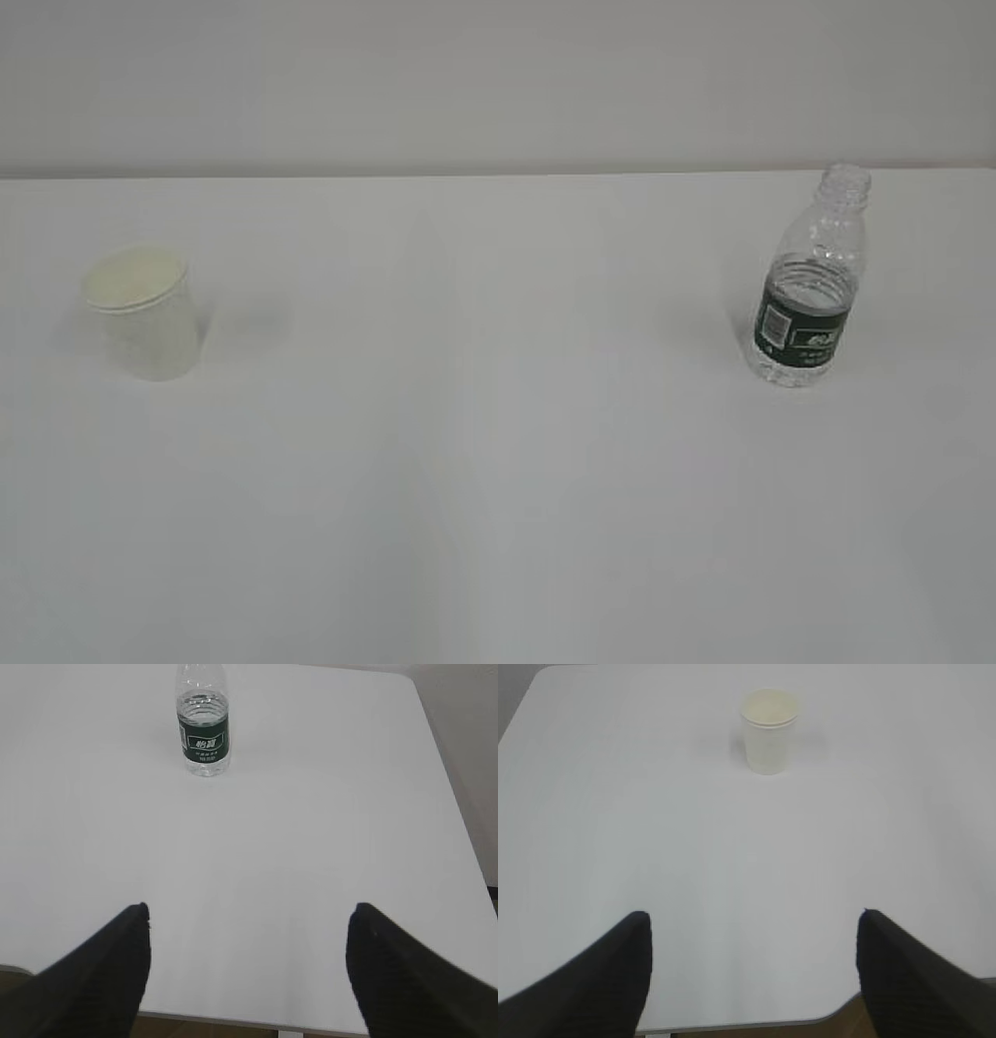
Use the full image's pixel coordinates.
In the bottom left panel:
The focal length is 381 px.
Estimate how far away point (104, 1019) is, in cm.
8.6
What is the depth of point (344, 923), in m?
0.372
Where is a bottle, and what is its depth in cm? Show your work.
Location: (204, 725)
Opposite edges: (178, 720), (229, 719)
Span in pixels = sqrt((229 - 178)^2 + (720 - 719)^2) = 51 px
Real span: about 5.7 cm
Depth = focal length * real span / span in pixels = 381 * 5.7 / 51 = 42.6 cm
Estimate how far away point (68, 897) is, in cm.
37.1
